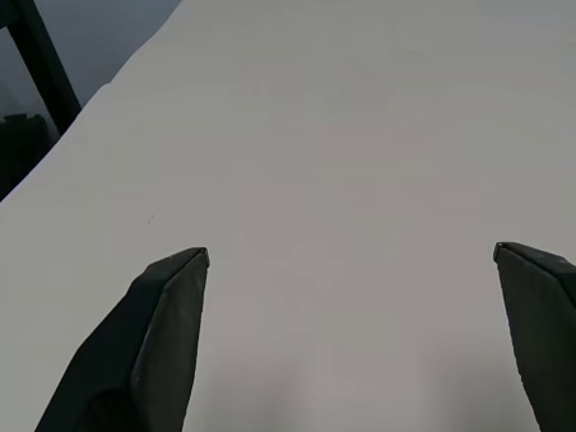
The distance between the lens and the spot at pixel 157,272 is 10 centimeters.
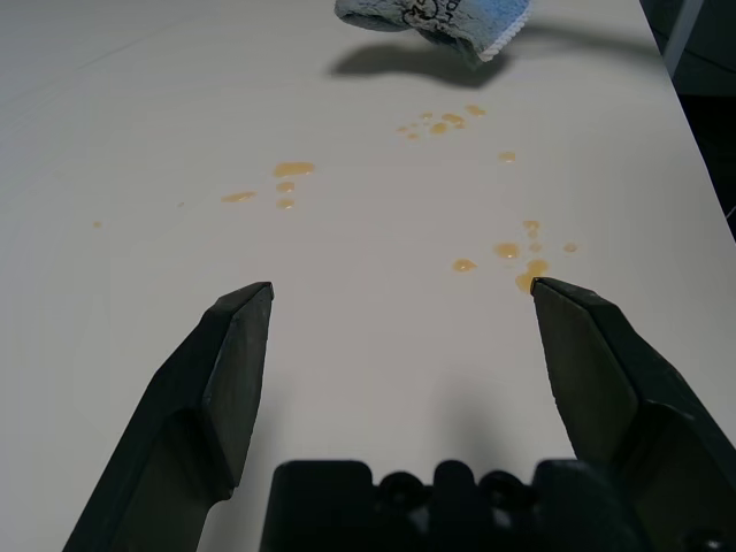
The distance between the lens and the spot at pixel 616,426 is 8 centimeters.
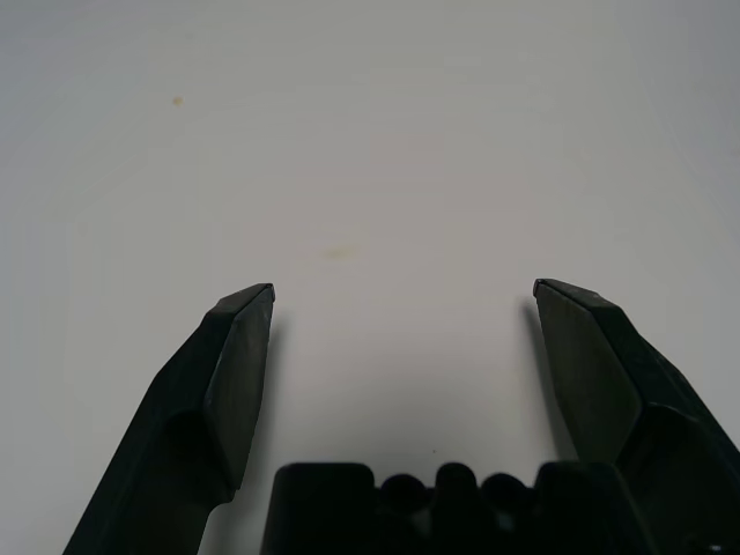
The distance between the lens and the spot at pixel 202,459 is 8 centimeters.
